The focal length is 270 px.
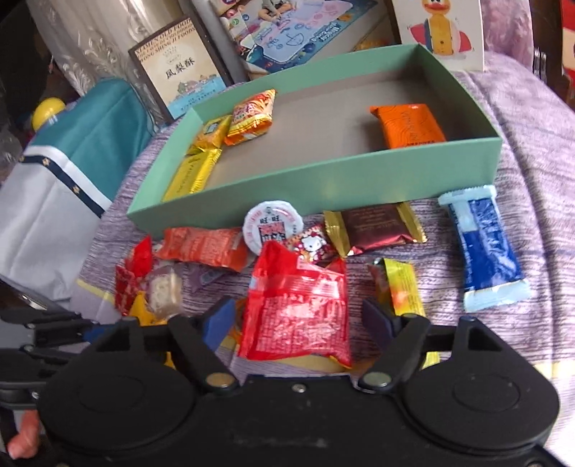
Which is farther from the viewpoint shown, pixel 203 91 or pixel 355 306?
pixel 203 91

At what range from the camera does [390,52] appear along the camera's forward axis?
289 millimetres

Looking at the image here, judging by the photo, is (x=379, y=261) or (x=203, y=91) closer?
(x=379, y=261)

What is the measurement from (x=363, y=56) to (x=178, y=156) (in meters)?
0.307

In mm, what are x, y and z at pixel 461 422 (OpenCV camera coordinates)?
(33, 37, 36)

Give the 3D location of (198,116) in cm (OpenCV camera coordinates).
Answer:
(-17.1, -20.9, 40.6)

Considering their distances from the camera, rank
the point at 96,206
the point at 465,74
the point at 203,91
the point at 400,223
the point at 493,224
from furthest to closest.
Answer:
the point at 203,91 → the point at 96,206 → the point at 465,74 → the point at 400,223 → the point at 493,224

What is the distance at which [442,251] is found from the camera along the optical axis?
176 millimetres

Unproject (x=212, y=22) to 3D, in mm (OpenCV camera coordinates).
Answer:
(-174, -439, 392)

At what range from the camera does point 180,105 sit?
509 mm

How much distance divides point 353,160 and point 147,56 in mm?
548

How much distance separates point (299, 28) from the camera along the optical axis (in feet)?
1.252

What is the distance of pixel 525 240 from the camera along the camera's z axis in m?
0.149

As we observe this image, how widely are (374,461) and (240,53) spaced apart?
0.596 meters

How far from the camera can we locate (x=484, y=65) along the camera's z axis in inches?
11.56

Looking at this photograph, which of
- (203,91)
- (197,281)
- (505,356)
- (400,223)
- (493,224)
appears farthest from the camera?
(203,91)

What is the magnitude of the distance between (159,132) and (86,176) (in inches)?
8.57

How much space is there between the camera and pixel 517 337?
122 millimetres

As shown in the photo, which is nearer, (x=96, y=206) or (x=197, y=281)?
(x=197, y=281)

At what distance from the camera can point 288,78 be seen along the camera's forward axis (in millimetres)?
344

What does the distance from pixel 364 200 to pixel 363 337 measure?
4.38 inches

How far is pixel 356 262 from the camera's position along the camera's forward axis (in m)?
0.200

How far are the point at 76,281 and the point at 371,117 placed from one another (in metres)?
0.541
